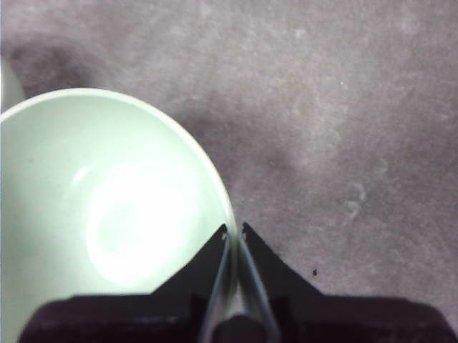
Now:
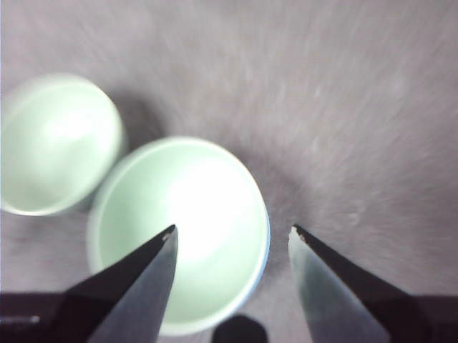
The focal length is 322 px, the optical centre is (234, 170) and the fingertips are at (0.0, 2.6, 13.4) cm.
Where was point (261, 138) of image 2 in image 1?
[223, 98]
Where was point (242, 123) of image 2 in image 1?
[197, 79]
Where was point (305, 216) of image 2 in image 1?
[285, 207]
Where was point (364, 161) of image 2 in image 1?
[365, 127]
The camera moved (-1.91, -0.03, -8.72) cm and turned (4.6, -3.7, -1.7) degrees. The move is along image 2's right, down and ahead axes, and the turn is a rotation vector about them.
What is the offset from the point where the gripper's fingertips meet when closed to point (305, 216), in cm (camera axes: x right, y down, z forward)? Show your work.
Same point in image 1: (285, 207)
Lens distortion: small
With the camera's turn undone = (285, 207) rotated by (-4.6, 3.7, 1.7) degrees = (306, 236)
Disparity in y = 236 − 216 = 20 px
Pixels from centre = 236 − 170 = 66 px
Depth = (focal length × move down − pixels from centre × move ahead) ÷ disparity = (322 × (-0.03) − 66 × (-8.72)) ÷ 20 = (-9.66 − (-575.52)) ÷ 20 = 565.86 ÷ 20 = 28.3 cm
Right of the camera = (x − centre x) × depth ÷ focal length = (305 − 234) × 28.3 ÷ 322 = 6.2 cm
Down from the camera = (y − centre y) × depth ÷ focal length = (216 − 170) × 28.3 ÷ 322 = 4.0 cm
From the fingertips = (right, down, depth) − fingertips = (6.2, 4.0, 28.3) − (0.0, 2.6, 13.4) = (6.2, 1.4, 14.9) cm
Is that point where the fingertips would close? no
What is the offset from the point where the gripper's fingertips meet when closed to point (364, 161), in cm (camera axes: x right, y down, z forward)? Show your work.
Same point in image 1: (365, 127)
Lens distortion: small
With the camera's turn undone = (365, 127) rotated by (-4.6, 3.7, 1.7) degrees = (390, 157)
Disparity in x = 390 − 364 = 26 px
Pixels from centre = 390 − 234 = 156 px
Depth = (focal length × move right − pixels from centre × move ahead) ÷ disparity = (322 × (-1.91) − 156 × (-8.72)) ÷ 26 = (-615.02 − (-1360.32)) ÷ 26 = 745.3 ÷ 26 = 28.7 cm
Right of the camera = (x − centre x) × depth ÷ focal length = (364 − 234) × 28.7 ÷ 322 = 11.6 cm
Down from the camera = (y − centre y) × depth ÷ focal length = (161 − 170) × 28.7 ÷ 322 = -0.8 cm
From the fingertips = (right, down, depth) − fingertips = (11.6, -0.8, 28.7) − (0.0, 2.6, 13.4) = (11.6, -3.4, 15.3) cm
Is that point where the fingertips would close? no
